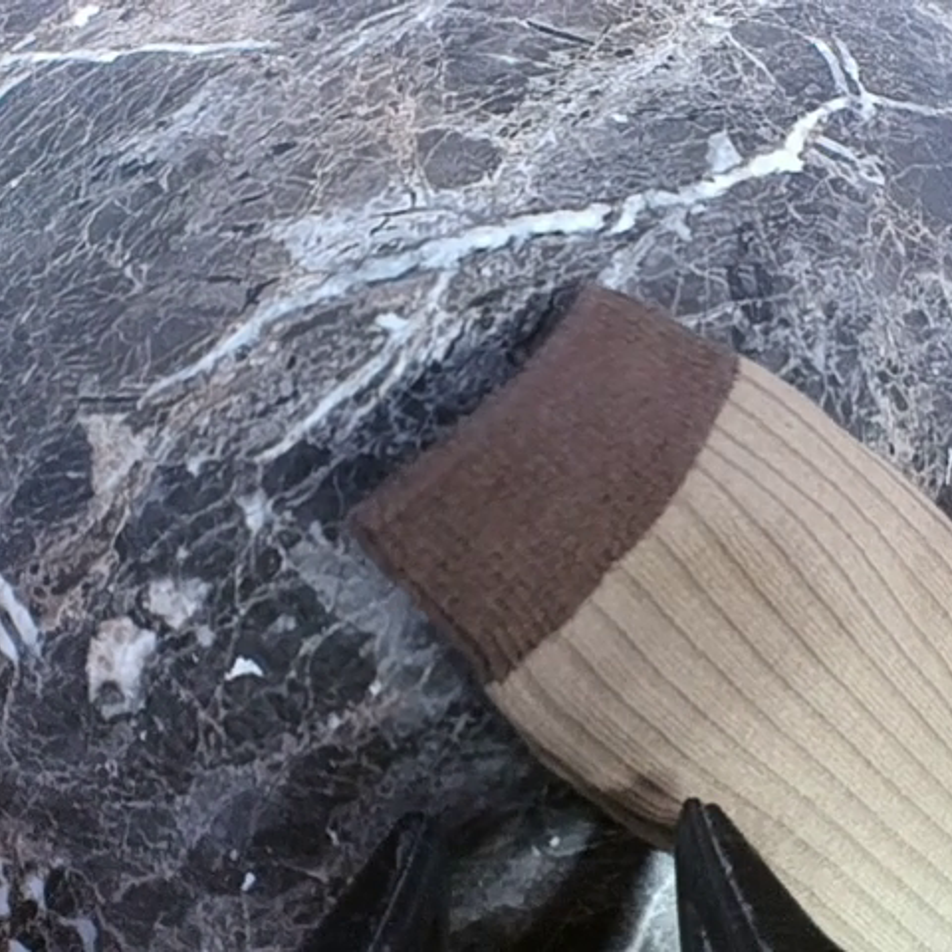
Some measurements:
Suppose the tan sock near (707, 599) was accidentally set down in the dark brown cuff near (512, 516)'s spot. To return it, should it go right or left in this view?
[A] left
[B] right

B

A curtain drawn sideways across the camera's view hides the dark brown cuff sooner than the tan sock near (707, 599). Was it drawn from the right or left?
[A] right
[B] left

B

